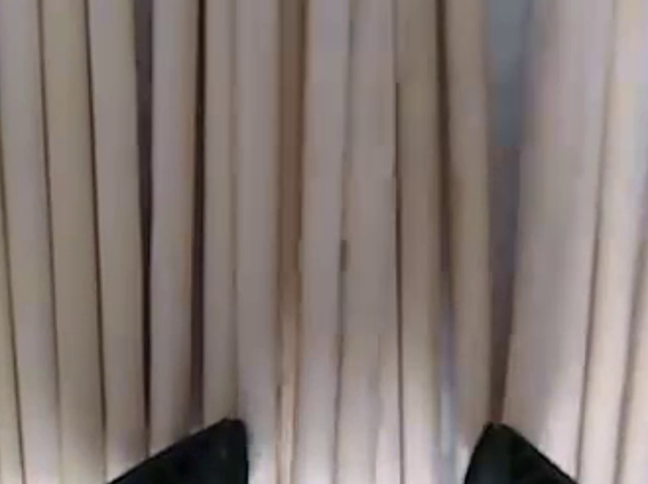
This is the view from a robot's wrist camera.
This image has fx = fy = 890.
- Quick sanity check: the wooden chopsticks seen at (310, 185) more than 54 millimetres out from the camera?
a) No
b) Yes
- b
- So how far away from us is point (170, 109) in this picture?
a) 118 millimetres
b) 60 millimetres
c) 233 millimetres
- a
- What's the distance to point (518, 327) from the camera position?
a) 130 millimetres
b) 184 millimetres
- a
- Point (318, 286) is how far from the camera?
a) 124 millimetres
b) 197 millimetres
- a
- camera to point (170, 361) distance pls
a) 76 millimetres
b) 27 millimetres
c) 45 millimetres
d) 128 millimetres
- d
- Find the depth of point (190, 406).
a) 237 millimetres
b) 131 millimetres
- b
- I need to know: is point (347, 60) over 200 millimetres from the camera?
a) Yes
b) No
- b
